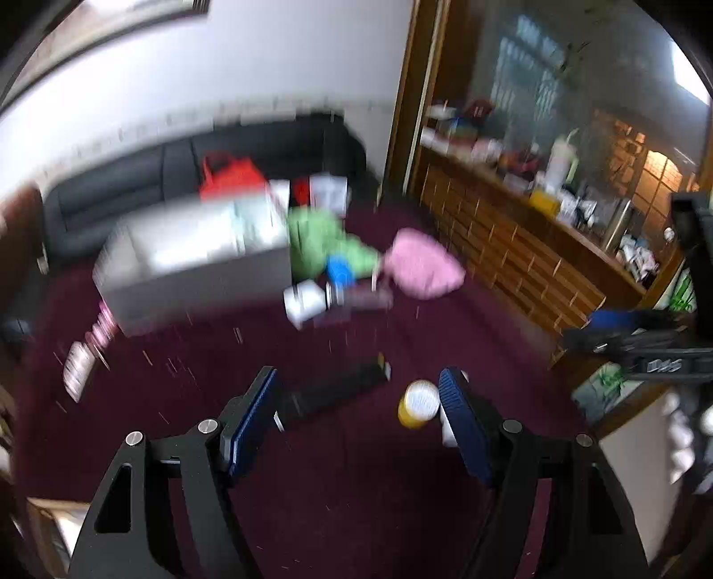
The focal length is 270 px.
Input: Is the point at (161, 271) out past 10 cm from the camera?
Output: Yes
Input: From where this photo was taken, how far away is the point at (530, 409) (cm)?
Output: 31.1 cm
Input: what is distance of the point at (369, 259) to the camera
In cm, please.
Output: 47.6 cm
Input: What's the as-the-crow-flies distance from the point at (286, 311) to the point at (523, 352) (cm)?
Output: 37.9 cm
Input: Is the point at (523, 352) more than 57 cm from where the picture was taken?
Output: No
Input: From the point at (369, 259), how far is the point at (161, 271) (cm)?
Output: 33.3 cm
